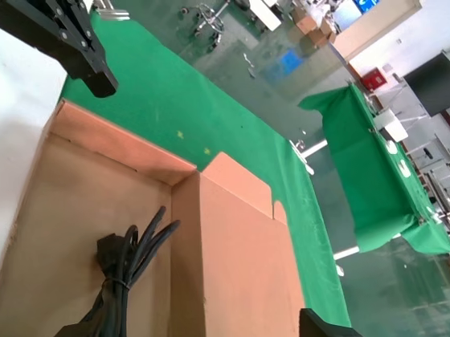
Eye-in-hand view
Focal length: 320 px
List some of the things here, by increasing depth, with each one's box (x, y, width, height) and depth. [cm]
- small cardboard box: [291, 6, 26, 29], 513.4 cm
- open cardboard box: [307, 19, 30, 28], 539.3 cm
- red box: [362, 68, 25, 23], 603.8 cm

